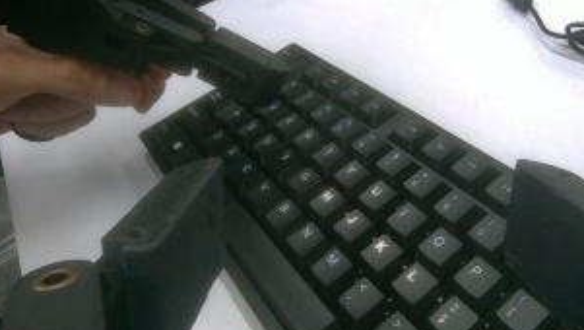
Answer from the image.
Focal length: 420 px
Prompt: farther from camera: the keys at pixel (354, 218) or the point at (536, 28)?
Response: point at (536, 28)

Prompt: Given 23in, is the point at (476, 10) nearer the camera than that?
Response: Yes.

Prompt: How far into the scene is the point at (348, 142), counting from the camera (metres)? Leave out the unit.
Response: 0.223

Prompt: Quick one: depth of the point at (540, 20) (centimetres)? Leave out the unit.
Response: 27.8

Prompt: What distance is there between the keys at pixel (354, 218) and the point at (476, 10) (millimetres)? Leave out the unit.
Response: 233

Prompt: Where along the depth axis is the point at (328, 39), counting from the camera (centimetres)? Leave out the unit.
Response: 34.2

